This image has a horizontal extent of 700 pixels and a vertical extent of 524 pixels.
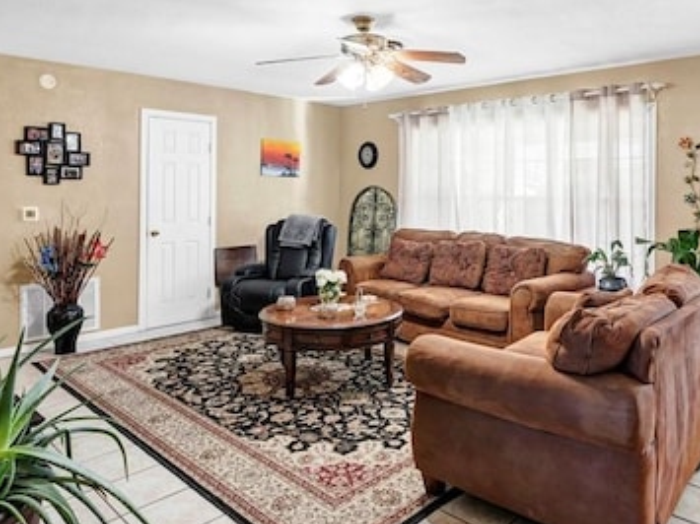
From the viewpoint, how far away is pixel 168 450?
122 inches

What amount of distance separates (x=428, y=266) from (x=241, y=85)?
2.68 meters

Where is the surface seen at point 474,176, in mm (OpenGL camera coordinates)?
(1260, 860, -5511)

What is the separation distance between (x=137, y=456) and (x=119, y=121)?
11.0 feet

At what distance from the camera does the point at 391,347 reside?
12.7 feet

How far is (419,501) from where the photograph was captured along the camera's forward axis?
253 centimetres

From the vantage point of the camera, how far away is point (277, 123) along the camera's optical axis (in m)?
6.41

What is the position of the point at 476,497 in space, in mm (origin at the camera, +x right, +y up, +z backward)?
(564, -1024, -2494)

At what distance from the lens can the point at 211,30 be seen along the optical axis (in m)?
3.90

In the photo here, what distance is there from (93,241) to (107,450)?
2.35 metres

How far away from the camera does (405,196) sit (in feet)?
20.2

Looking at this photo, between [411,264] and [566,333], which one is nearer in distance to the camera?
[566,333]

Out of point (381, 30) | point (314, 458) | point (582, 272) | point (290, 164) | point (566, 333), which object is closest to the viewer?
point (566, 333)

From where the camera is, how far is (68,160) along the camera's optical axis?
5111 millimetres

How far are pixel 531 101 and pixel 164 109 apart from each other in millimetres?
3470

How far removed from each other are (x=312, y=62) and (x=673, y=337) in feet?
11.8

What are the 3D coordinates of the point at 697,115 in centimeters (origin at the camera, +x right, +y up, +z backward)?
(264, 111, -396)

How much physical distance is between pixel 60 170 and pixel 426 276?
328 cm

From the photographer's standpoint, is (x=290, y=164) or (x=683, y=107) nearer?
(x=683, y=107)

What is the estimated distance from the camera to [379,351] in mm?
4747

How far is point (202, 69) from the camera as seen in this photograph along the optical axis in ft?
17.0

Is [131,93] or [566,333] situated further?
[131,93]

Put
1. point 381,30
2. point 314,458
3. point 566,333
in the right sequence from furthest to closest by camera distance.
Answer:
point 381,30 > point 314,458 > point 566,333
